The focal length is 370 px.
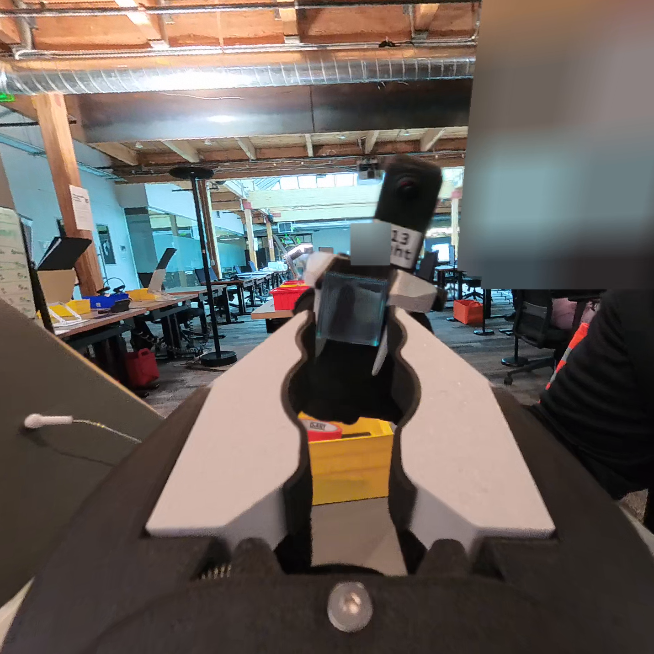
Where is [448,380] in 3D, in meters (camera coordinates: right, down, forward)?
(0.032, 0.014, 0.093)

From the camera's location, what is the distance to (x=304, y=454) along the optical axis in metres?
0.07

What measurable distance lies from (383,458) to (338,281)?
0.39m

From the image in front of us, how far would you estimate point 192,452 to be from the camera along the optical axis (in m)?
0.08

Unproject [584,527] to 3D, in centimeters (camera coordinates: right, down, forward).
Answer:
(4.4, 3.4, 5.7)

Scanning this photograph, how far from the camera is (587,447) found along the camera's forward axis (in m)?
0.37

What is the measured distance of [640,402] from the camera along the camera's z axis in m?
0.34

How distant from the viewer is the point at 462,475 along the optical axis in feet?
0.22

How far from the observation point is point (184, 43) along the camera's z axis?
12.914ft

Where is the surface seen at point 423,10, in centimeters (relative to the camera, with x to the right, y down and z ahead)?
(87.6, -275.7, 339.3)

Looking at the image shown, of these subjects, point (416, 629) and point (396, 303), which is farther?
point (396, 303)

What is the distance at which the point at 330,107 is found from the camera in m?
4.14

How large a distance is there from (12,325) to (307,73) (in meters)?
3.97

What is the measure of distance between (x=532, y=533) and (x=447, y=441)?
0.02 meters

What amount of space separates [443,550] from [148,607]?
0.04m

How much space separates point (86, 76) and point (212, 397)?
4.59 metres

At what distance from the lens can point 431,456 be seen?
72mm

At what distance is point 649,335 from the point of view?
0.31 m

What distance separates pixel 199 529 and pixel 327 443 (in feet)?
1.37
